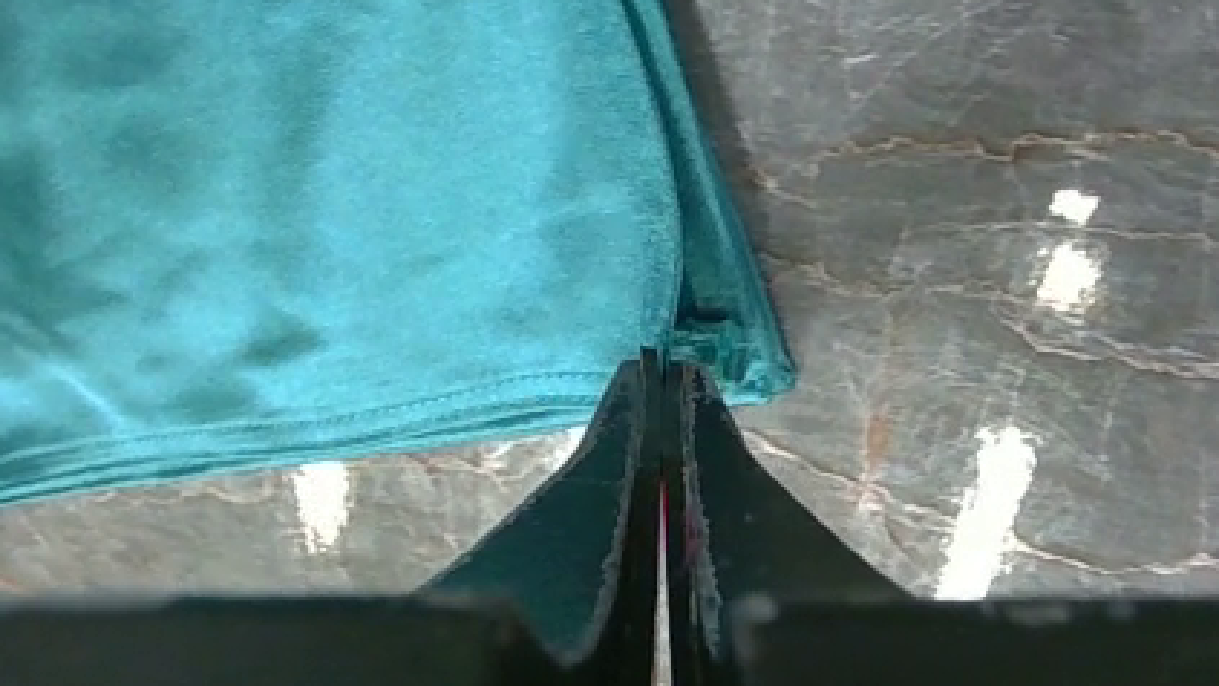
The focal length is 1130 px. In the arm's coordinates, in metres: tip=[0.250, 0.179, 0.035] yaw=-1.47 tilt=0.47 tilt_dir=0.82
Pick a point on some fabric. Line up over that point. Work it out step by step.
Fabric: at (229, 110)
Going straight down, the gripper lands at: (712, 304)
Offset right in the picture: about -0.081 m
Offset up in the picture: about 0.019 m
Picture right, in the arm's axes = (cos(yaw), sin(yaw)) = (cos(-1.47), sin(-1.47)) = (0.101, -0.995)
Picture up, in the arm's axes = (-sin(yaw), cos(yaw)) = (0.995, 0.101)
Move = offset right * picture right + offset up * picture up = -0.081 * (0.101, -0.995) + 0.019 * (0.995, 0.101) = (0.011, 0.083) m
Target = tip + move = (0.250, 0.179) + (0.011, 0.083) = (0.261, 0.262) m
Length of the move = sqrt(0.011^2 + 0.083^2) = 0.084 m
Already lined up (within 0.02 m)? 0.084 >= 0.02, so no
